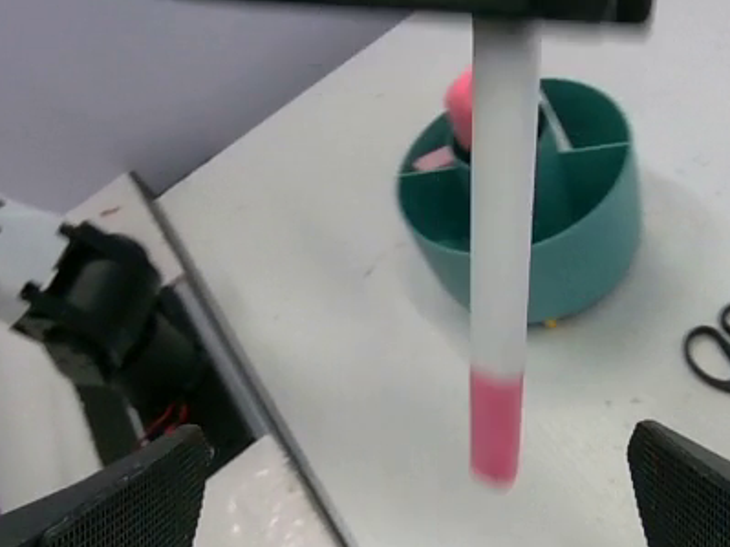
How far does the arm still need to advance before the fingertips are even with the pink-tipped white pen? Use cm.

3.4 cm

Is the pink-tipped white pen on the gripper's line, within 4 cm?

no

